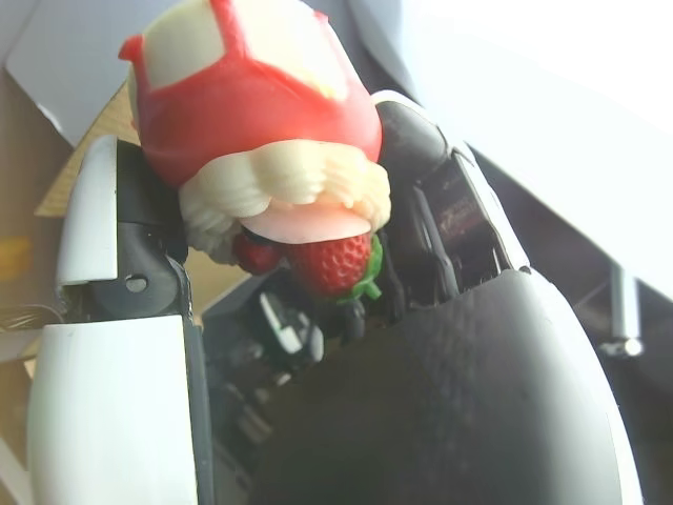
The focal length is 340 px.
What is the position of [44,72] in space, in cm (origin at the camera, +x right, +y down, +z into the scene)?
(-19.3, -12.1, 20.6)

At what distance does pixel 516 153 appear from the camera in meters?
0.426

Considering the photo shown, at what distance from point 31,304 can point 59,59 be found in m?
0.303

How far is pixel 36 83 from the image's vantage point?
0.207 metres

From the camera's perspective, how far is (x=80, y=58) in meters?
0.198

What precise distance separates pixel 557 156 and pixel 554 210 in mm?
93

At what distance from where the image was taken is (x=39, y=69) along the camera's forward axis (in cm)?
20.7

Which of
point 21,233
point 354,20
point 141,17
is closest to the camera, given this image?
point 141,17

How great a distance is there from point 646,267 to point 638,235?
51mm

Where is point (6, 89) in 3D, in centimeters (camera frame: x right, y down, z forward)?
(-24.4, -12.4, 23.0)

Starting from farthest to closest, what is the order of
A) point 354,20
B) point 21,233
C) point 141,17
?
point 354,20 > point 21,233 > point 141,17

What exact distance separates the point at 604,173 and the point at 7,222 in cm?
57.1

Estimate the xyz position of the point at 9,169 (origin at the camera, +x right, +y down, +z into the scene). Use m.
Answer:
(-0.278, -0.078, 0.267)

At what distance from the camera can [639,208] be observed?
36.2 cm

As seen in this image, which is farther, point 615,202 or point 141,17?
point 615,202

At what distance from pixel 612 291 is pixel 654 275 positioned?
48mm

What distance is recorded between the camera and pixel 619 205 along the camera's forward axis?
37.5 cm

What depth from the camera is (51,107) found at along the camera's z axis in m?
0.203

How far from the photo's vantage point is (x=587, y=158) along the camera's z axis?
36.0 cm

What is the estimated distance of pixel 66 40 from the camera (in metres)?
0.201

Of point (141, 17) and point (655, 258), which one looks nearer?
point (141, 17)

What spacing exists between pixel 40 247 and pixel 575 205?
1.932 ft
